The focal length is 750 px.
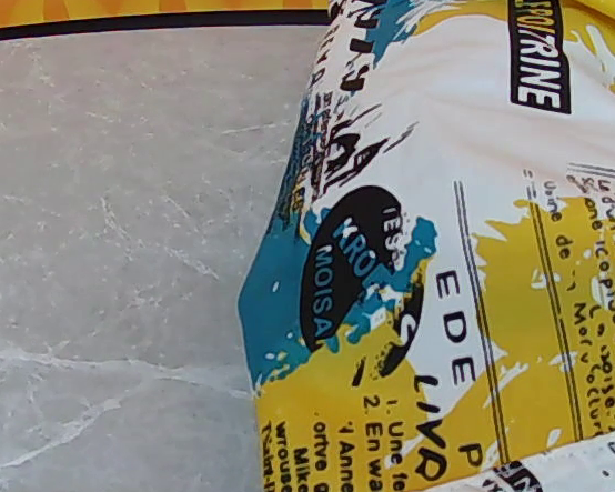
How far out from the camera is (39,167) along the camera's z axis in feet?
1.022

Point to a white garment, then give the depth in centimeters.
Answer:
[585, 327], 15.5 centimeters

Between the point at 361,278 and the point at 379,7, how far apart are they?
13.5 centimetres

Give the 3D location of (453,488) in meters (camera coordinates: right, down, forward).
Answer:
(0.032, 0.052, 0.154)

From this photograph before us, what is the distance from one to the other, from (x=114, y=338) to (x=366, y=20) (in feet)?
0.478

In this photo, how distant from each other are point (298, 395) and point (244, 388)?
0.045 meters

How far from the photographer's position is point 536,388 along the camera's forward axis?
160 mm

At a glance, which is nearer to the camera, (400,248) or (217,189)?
(400,248)

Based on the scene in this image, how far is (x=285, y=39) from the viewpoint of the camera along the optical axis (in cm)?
39.7

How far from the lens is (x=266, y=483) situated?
181 mm

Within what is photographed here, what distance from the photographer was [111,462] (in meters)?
0.203

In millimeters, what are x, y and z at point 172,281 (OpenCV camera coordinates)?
(-47, 12, 260)

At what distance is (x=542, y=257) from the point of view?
0.163 metres

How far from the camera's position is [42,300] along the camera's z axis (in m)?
0.251

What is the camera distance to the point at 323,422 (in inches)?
6.93

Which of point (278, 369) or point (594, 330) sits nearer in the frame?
point (594, 330)

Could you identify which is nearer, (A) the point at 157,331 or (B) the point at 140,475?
(B) the point at 140,475

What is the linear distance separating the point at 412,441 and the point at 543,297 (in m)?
0.044
